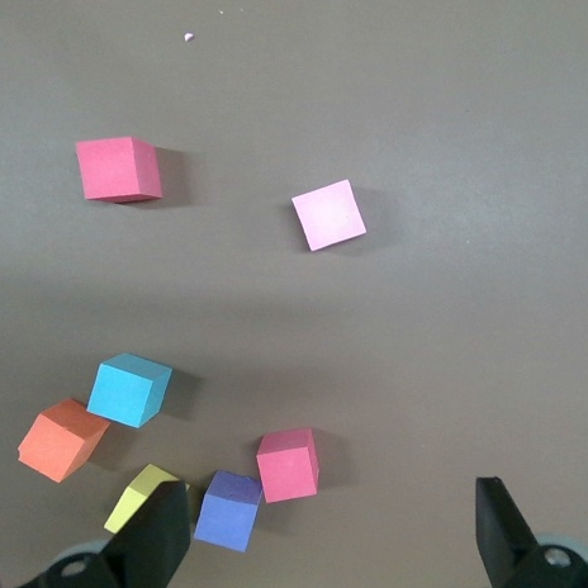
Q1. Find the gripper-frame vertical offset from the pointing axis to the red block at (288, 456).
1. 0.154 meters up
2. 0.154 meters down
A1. 2.

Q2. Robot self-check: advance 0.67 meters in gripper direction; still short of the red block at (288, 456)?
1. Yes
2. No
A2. 2.

